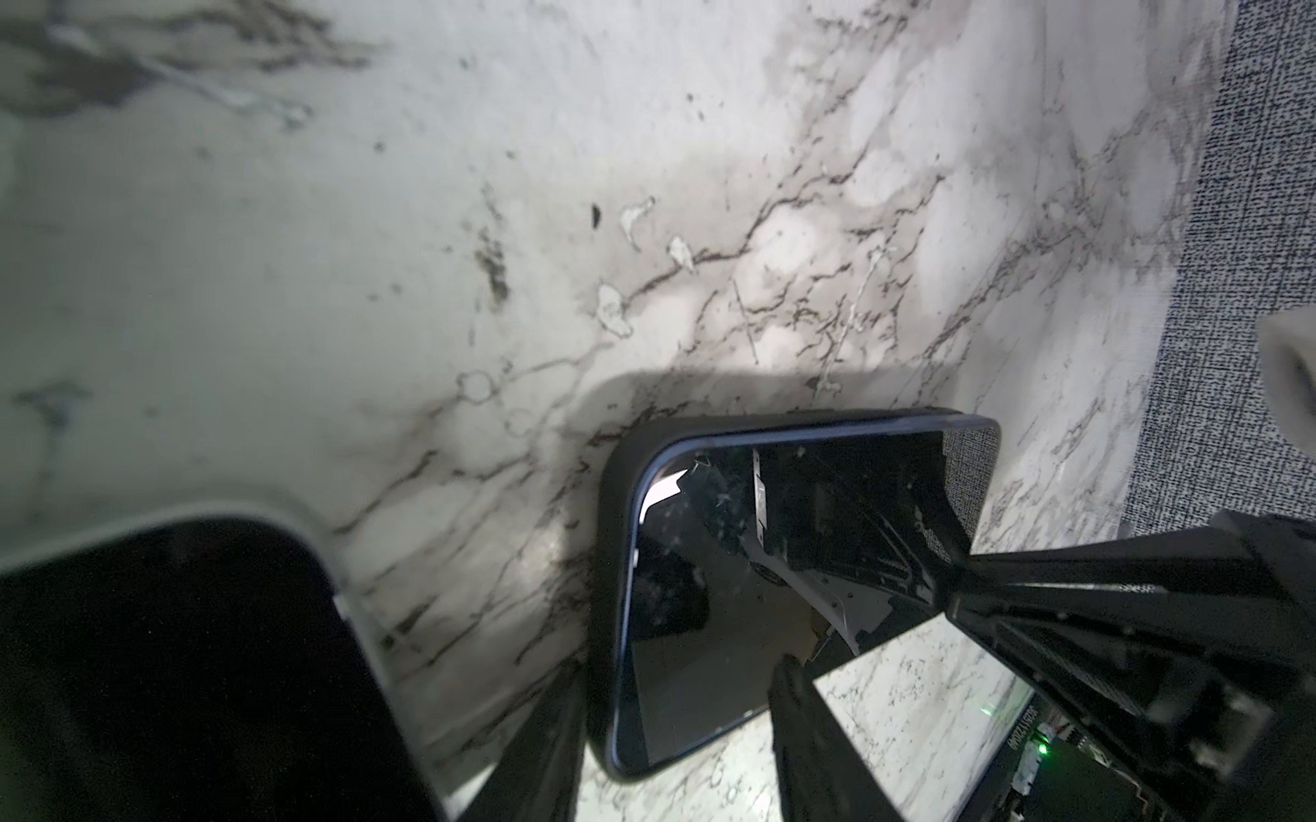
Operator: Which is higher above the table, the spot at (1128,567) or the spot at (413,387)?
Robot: spot at (1128,567)
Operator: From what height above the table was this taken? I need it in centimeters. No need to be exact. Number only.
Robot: 8
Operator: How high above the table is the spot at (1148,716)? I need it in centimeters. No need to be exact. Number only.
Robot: 7
